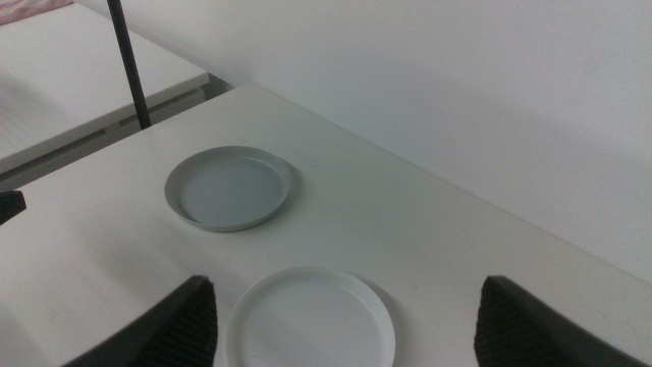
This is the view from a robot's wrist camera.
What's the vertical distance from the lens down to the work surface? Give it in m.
It's 0.468 m up.
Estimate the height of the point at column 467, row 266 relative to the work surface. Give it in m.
It's 0.000 m up.
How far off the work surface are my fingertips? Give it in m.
I'd estimate 0.365 m.
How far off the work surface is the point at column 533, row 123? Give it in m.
It's 0.144 m up.
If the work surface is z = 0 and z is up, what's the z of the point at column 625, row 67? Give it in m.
It's 0.246 m up.
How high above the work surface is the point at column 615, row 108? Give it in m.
Its height is 0.198 m.
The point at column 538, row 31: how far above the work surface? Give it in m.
It's 0.256 m up.
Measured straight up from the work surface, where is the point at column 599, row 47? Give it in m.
Its height is 0.259 m.
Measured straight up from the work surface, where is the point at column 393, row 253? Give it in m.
It's 0.000 m up.
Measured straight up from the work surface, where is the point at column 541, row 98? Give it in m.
Its height is 0.180 m.
